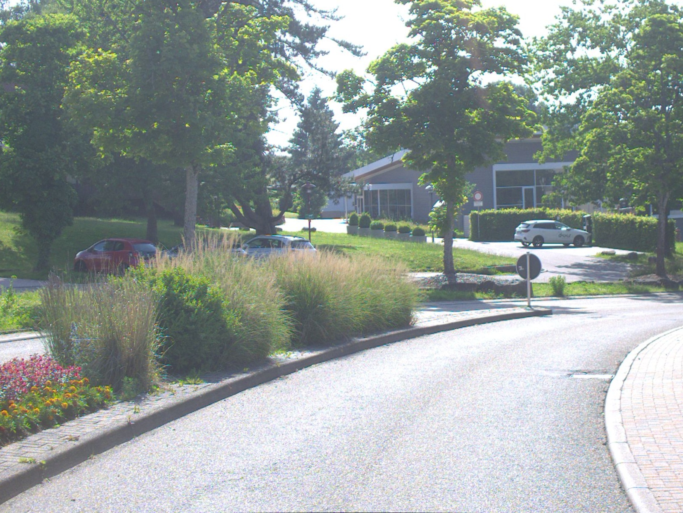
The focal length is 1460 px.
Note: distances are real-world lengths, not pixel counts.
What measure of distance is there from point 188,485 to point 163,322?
13.7 feet

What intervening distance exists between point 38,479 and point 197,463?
1536 mm

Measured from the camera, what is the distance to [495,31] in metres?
42.6

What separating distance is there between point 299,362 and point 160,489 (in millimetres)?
8172

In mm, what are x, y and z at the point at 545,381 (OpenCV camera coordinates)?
(2253, 1366, 16125)

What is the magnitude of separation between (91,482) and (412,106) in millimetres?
35534

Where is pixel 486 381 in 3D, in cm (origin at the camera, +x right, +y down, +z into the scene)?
(160, 136, 1610)

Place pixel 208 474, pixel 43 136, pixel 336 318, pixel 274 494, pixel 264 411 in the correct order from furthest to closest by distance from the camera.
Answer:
pixel 43 136
pixel 336 318
pixel 264 411
pixel 208 474
pixel 274 494

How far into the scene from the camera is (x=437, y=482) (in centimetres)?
925

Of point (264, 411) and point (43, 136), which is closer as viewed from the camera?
point (264, 411)

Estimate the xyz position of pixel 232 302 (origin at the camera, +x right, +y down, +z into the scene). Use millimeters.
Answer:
(-1118, 470, 15009)

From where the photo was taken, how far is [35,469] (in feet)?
29.6

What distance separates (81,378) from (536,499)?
14.9ft

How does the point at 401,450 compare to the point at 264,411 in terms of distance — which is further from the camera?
the point at 264,411

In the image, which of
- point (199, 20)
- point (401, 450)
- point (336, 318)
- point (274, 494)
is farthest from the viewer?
point (199, 20)

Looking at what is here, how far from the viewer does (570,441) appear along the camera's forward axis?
11.1m

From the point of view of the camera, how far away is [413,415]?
42.3 ft

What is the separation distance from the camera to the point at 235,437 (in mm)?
11436

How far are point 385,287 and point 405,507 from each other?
13.5 meters

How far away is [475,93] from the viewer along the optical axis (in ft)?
143

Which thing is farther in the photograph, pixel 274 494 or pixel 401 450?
pixel 401 450

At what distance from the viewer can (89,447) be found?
33.0 ft

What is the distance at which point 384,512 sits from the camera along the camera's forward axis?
8293 millimetres
